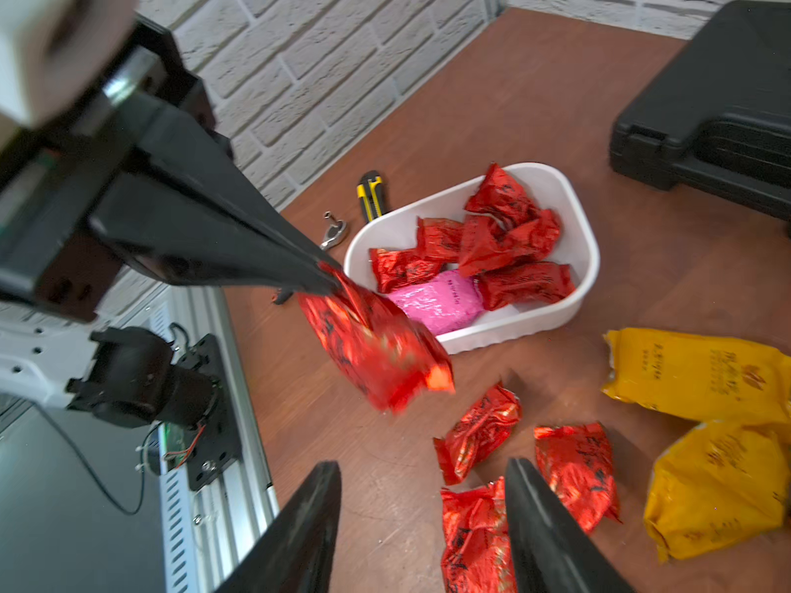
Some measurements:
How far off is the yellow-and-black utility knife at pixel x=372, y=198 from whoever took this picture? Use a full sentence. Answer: The z-distance from the camera to the yellow-and-black utility knife at pixel x=372, y=198 is 49.9 cm.
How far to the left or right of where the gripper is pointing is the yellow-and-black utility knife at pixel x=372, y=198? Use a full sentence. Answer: The horizontal offset in the image from the tool tip to the yellow-and-black utility knife at pixel x=372, y=198 is 8.4 cm to the left.
